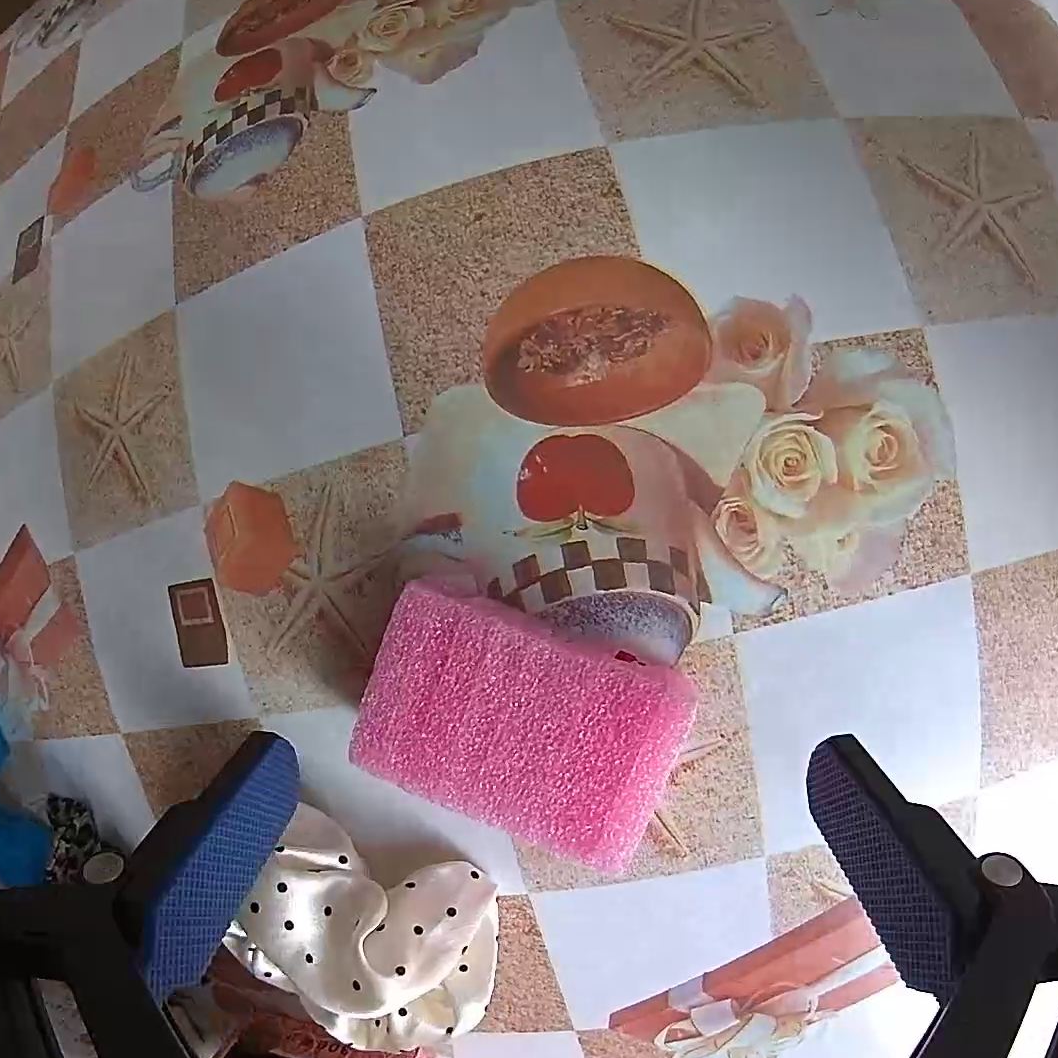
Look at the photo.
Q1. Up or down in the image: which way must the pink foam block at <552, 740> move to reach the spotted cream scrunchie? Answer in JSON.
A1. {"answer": "down"}

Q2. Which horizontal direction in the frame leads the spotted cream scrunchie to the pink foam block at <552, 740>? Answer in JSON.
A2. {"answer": "right"}

